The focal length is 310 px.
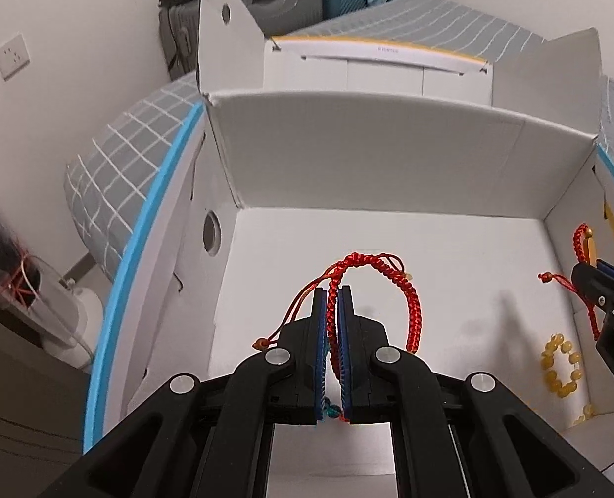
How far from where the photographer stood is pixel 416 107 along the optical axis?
178mm

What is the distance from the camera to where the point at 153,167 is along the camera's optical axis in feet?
1.05

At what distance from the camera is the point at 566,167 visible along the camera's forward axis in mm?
194

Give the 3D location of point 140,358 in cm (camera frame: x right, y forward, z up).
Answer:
(-7.9, 12.1, -5.2)

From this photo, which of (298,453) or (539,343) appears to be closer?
(298,453)

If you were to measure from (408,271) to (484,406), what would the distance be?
190 mm

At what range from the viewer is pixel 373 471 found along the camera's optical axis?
0.525ft

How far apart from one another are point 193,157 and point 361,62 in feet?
1.00

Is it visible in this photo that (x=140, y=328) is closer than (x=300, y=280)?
Yes

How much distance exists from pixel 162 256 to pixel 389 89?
0.37 m

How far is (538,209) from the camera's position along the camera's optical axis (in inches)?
9.70

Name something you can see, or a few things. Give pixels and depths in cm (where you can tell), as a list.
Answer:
- yellow bead bracelet [562,369]
- red braided bracelet [411,291]
- open white cardboard box [382,139]: 20.3 cm

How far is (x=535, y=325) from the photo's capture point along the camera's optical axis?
0.660ft

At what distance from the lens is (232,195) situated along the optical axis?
0.26 metres

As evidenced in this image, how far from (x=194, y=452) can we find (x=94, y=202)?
36.9 centimetres

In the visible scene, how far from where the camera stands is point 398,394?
0.07 metres

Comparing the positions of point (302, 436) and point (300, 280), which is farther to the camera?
point (300, 280)

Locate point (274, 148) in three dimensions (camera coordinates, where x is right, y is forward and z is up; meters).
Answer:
(-0.025, 0.217, 0.074)
